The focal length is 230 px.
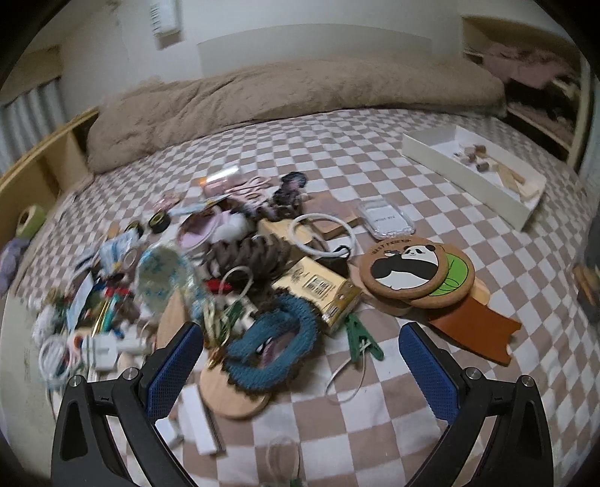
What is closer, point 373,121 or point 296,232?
point 296,232

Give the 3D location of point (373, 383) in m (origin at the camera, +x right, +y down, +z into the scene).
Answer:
(0.062, 0.110, 0.174)

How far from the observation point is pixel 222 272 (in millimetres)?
217

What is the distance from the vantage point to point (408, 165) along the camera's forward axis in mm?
417

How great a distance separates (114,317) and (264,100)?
0.766m

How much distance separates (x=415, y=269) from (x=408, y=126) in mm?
596

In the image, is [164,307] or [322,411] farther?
[164,307]

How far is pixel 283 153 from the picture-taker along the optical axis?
492 mm

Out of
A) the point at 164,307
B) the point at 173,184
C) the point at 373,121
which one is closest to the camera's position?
the point at 164,307

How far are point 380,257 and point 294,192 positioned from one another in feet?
0.501

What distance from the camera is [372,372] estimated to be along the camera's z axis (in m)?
0.181

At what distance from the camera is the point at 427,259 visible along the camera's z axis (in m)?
0.215

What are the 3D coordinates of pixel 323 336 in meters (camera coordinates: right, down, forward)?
(0.021, 0.075, 0.212)

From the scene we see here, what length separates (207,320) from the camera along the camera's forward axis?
194mm

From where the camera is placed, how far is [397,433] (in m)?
0.139

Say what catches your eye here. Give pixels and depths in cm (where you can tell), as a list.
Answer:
- long white tray (468, 175): 32.0 cm
- green clip (362, 339): 20.1 cm
- panda coaster (403, 268): 21.7 cm
- gold box (319, 290): 21.9 cm
- blue crocheted ring (270, 344)

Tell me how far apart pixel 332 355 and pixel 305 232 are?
0.150 meters

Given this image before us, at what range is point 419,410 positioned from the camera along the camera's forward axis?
14.8cm
